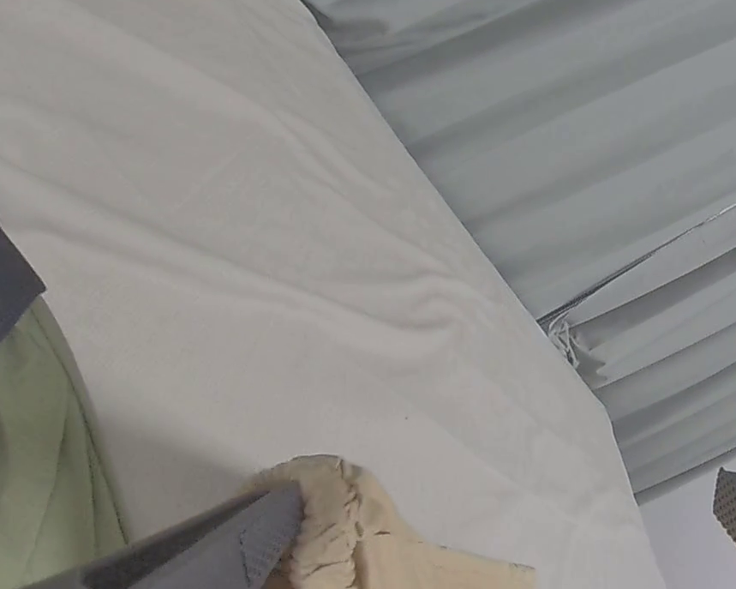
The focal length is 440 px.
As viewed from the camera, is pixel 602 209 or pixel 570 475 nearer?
pixel 570 475

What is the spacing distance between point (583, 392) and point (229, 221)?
51.62 inches

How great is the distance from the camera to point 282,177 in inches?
18.66

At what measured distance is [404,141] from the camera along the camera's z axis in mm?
1013

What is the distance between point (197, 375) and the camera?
0.281m

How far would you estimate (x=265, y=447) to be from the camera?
0.294 m

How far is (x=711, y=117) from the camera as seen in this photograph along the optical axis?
0.818 meters

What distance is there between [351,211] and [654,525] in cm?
213.7

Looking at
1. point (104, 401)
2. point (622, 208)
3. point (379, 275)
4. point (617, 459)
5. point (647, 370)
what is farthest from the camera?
point (647, 370)

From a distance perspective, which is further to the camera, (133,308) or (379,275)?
(379,275)

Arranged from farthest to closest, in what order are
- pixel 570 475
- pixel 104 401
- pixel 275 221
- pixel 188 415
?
pixel 570 475 → pixel 275 221 → pixel 188 415 → pixel 104 401

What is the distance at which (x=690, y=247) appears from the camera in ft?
3.416

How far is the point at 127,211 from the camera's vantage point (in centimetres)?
28.7

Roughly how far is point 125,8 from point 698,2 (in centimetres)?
105.8

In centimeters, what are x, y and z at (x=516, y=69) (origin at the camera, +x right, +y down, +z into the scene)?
(30.5, -49.9, 86.6)

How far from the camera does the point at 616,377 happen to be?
4.583ft

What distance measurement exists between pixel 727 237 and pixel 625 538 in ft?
2.910

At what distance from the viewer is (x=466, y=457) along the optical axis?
1.624 feet

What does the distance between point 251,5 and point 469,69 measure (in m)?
0.495

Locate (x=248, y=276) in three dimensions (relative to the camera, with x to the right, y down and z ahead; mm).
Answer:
(-95, -13, 359)

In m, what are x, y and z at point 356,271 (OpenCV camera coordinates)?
(-0.014, -0.026, 0.511)

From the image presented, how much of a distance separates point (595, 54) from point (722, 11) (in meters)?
0.333

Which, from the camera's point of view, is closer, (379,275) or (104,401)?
(104,401)
